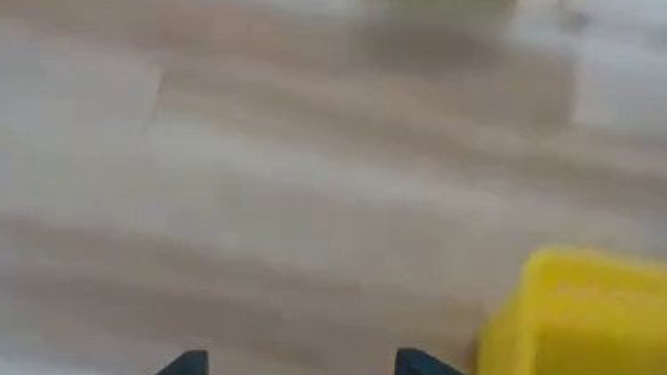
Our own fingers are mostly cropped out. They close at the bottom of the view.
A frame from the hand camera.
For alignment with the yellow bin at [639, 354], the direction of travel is right.
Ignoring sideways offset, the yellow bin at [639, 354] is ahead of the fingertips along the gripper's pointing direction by 0.103 metres.
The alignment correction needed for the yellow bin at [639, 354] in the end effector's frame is 0.139 metres right and 0.052 metres down.
